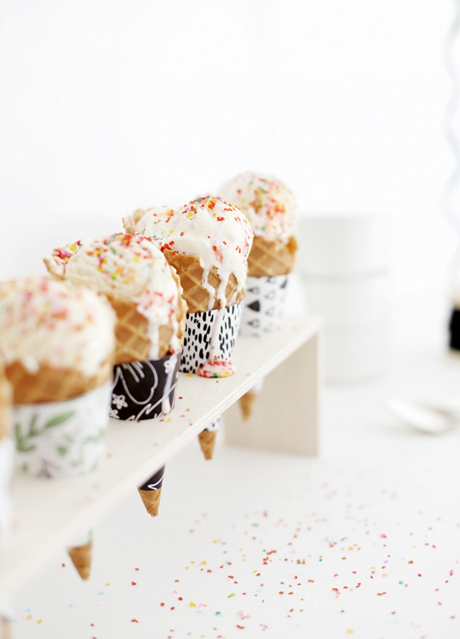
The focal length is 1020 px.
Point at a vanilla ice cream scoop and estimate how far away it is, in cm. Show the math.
Location: (127, 282)
Edge pixels: (73, 243), (184, 321)
Span in the image = √((184 − 73)² + (321 − 243)²) = 136 px
True span ≈ 8.7 cm
Distance from the camera = focal length × true span ÷ span in the image = 1020 × 8.7 ÷ 136 = 65.2 cm
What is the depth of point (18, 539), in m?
0.559
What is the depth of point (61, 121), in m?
0.870
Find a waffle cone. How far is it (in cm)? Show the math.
Location: (53, 382)
Edge pixels: (11, 385), (110, 378)
Span in the image = √((110 − 11)² + (385 − 378)²) = 99 px
True span ≈ 5.6 cm
Distance from the camera = focal length × true span ÷ span in the image = 1020 × 5.6 ÷ 99 = 57.7 cm
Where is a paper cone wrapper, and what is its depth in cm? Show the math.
Location: (63, 434)
Edge pixels: (18, 455), (106, 414)
Span in the image = √((106 − 18)² + (455 − 414)²) = 97 px
True span ≈ 5.7 cm
Distance from the camera = focal length × true span ÷ span in the image = 1020 × 5.7 ÷ 97 = 59.9 cm
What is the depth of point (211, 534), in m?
0.859
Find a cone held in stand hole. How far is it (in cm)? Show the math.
Location: (134, 318)
Edge pixels: (109, 236), (163, 413)
Span in the image = √((163 − 109)² + (413 − 236)²) = 185 px
True span ≈ 12.0 cm
Distance from the camera = focal length × true span ÷ span in the image = 1020 × 12.0 ÷ 185 = 66.2 cm
